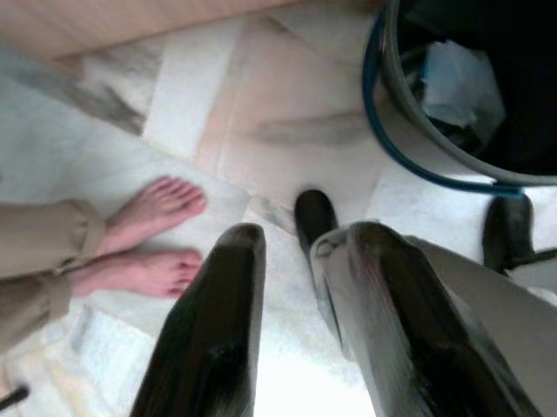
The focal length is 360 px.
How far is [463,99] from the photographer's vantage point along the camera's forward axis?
55.1cm

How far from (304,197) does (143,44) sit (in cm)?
39.9

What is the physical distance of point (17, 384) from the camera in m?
0.684

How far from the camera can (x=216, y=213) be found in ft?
2.048

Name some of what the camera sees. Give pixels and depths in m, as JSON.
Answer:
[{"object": "bin", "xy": [417, 129], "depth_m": 0.343}]

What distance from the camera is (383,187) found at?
1.957 ft

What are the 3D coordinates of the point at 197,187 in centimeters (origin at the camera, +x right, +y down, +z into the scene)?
(-15.0, -4.0, 62.9)

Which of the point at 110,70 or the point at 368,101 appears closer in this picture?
the point at 368,101

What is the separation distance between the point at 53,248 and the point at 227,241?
0.461 m

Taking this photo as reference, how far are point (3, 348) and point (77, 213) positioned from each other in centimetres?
18.7

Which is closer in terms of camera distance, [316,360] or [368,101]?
[368,101]

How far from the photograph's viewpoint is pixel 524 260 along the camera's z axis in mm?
569

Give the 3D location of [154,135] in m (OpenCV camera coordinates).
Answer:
(-0.230, -0.133, 0.636)

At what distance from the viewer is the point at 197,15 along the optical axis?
537 mm

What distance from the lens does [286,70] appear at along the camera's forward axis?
24.03 inches

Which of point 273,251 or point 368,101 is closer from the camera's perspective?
point 368,101

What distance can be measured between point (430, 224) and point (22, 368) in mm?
802

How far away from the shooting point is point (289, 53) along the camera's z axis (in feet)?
1.997
